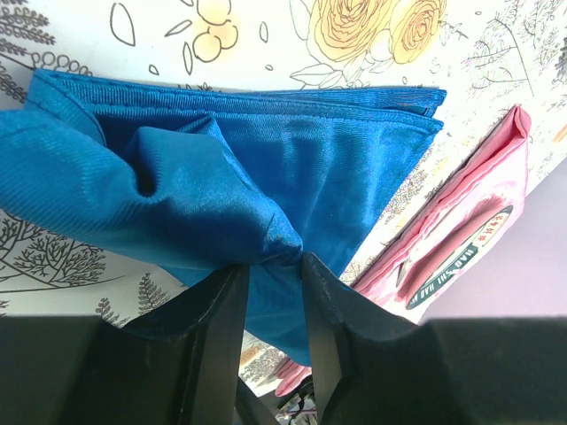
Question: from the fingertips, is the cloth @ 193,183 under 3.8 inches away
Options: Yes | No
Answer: Yes

